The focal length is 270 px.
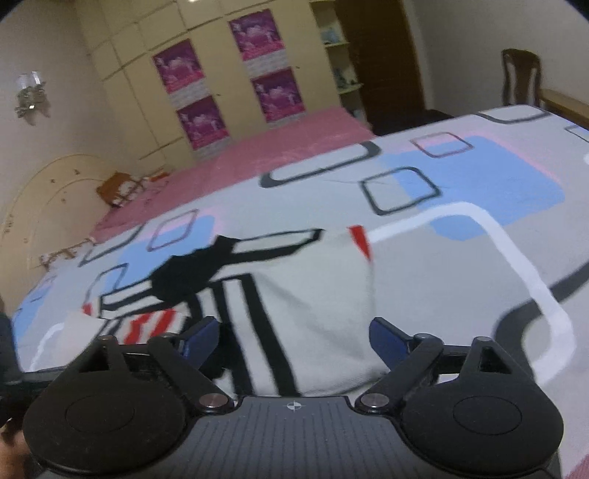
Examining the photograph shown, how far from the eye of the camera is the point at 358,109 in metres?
2.649

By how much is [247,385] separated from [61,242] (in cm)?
170.0

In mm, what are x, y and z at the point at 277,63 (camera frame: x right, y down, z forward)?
(-160, -1700, 2011)

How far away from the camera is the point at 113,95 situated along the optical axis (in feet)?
6.188

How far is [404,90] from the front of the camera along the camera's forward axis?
101.63 inches

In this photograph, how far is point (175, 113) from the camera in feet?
7.071

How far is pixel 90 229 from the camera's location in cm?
150.4

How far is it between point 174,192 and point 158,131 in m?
1.108

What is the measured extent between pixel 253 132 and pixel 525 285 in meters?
2.572

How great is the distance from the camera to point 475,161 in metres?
0.378

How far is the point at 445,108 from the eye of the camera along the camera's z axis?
2.454 metres

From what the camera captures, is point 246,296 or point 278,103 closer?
point 246,296

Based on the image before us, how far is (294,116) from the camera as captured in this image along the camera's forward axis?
2.347m

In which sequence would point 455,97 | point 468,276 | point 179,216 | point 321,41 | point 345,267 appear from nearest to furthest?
1. point 468,276
2. point 345,267
3. point 179,216
4. point 321,41
5. point 455,97

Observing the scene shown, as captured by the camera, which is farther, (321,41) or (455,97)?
(455,97)

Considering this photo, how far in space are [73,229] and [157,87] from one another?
1.525m

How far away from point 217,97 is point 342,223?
2384 millimetres

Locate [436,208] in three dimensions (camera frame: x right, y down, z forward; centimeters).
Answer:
(18.6, -6.2, 32.6)

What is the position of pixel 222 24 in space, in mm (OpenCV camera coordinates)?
(-633, -2009, 1692)

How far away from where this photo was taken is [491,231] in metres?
0.264

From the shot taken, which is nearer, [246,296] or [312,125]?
[246,296]

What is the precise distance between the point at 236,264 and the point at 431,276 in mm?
240

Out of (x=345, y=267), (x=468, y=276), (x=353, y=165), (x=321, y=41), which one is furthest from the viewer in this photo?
(x=321, y=41)
